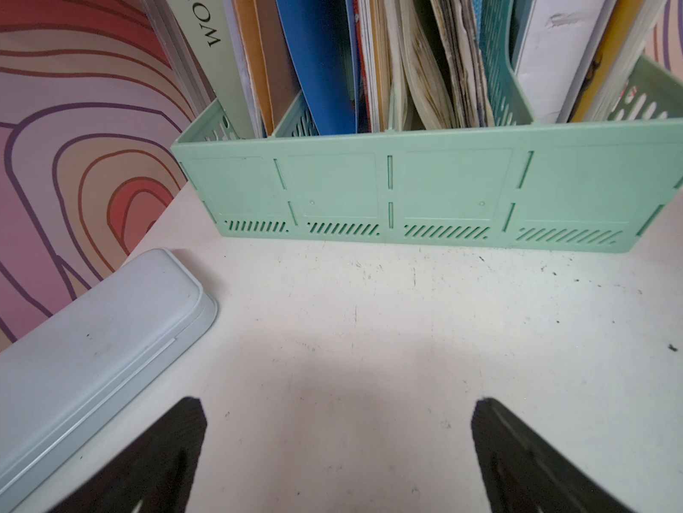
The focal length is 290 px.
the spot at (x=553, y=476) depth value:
64 mm
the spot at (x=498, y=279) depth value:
203 mm
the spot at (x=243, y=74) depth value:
201 mm
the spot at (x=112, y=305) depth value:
199 mm
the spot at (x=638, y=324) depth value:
172 mm
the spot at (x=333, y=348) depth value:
189 mm
